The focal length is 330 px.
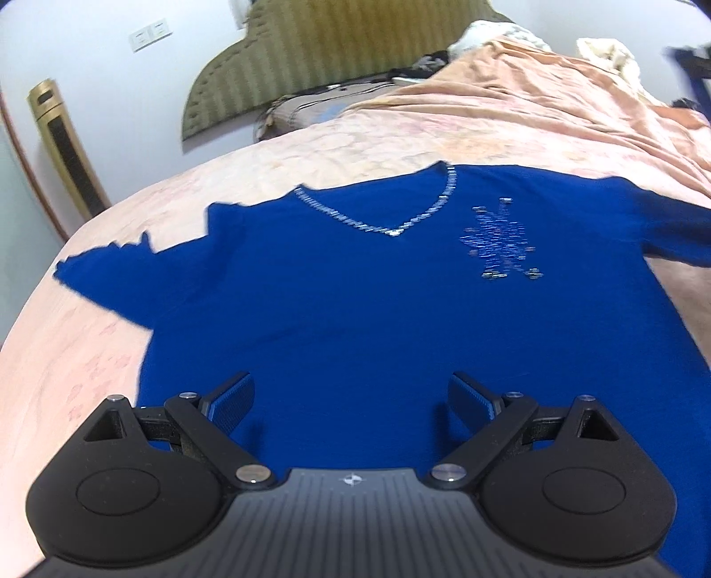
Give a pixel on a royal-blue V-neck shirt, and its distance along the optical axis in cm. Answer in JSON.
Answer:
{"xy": [356, 303], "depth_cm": 24.1}

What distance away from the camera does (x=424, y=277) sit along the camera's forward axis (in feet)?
0.81

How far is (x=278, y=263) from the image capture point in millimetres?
294

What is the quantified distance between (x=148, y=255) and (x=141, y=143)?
1.14 metres

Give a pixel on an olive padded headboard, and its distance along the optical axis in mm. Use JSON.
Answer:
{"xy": [320, 58], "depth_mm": 1181}

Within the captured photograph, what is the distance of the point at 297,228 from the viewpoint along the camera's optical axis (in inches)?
13.09

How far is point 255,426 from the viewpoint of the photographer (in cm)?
18.2

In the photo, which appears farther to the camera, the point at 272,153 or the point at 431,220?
the point at 272,153

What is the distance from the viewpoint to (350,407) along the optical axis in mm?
182

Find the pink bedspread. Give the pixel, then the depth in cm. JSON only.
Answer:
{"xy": [111, 356], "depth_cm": 25.3}

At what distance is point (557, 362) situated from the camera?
17.0 centimetres

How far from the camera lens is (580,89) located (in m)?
0.48

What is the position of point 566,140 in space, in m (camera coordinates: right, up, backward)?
(0.324, 0.234, -0.383)

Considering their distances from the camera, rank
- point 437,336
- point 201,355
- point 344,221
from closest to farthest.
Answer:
point 437,336 < point 201,355 < point 344,221

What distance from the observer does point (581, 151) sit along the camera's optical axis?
0.35 metres

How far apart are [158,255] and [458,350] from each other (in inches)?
13.89

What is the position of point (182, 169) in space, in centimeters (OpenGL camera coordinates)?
(-74.6, 55.3, -124.6)

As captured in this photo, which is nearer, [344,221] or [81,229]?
[344,221]

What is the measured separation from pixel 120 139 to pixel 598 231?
1.56 meters

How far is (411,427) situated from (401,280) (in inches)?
4.60
